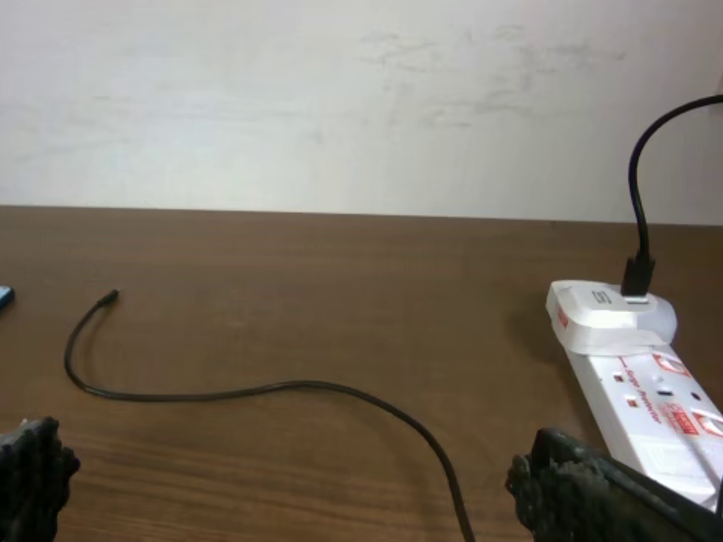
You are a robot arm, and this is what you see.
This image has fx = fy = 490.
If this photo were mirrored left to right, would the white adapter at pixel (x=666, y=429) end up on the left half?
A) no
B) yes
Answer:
B)
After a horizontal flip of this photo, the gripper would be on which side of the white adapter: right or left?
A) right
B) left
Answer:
A)
